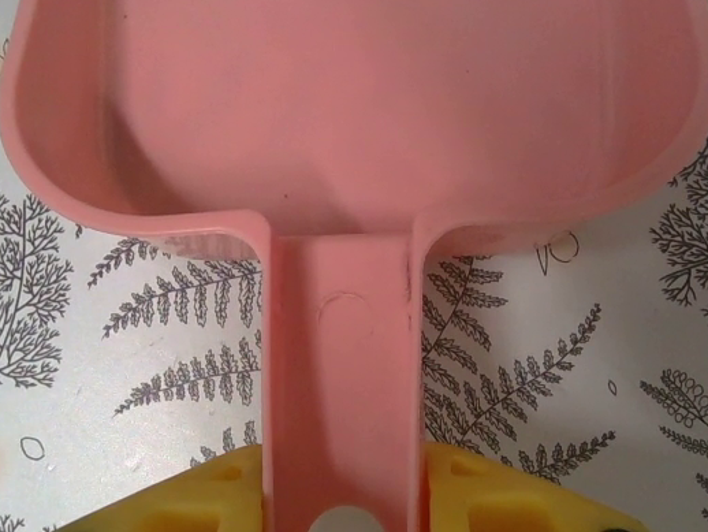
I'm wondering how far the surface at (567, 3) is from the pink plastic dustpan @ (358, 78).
Approx. 2.1 inches
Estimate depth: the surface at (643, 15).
Approx. 4.6 inches
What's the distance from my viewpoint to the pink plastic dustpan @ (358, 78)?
Approx. 5.1 inches
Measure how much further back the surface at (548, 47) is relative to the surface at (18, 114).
Approx. 1.1 inches
